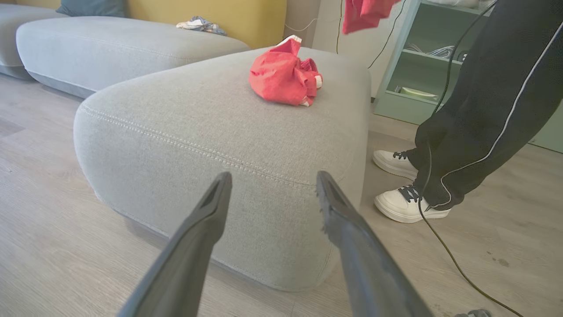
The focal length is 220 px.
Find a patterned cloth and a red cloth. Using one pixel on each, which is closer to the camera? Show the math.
Patterned cloth: at (198, 24), depth: about 102.8 cm
Red cloth: at (284, 78), depth: about 39.3 cm
Compare the depths: 39.3 < 102.8
Closer to the camera: red cloth
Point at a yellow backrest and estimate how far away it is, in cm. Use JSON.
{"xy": [251, 19], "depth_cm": 106.5}
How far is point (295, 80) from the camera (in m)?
0.402
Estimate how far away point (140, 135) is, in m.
0.337
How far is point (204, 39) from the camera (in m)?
0.903
